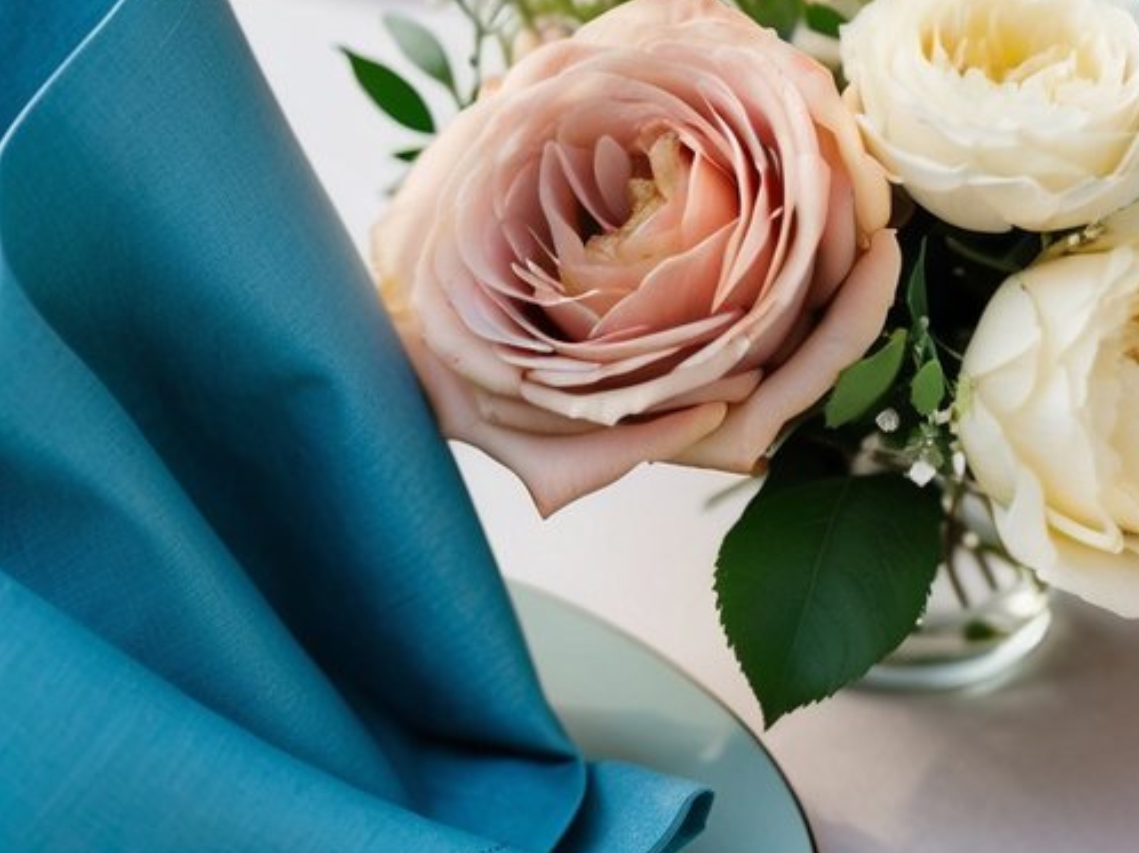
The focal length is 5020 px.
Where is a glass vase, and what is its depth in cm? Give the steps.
Pixel: (968, 614)
Edges: (938, 691), (991, 511)
Span in the image = sqrt((991 - 938)^2 + (691 - 511)^2) = 188 px
True span: about 4.1 cm
Depth = focal length * true span / span in the image = 5020 * 4.1 / 188 = 109.5 cm
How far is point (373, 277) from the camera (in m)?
1.019
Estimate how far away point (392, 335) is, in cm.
100.1
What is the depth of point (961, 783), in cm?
105.3
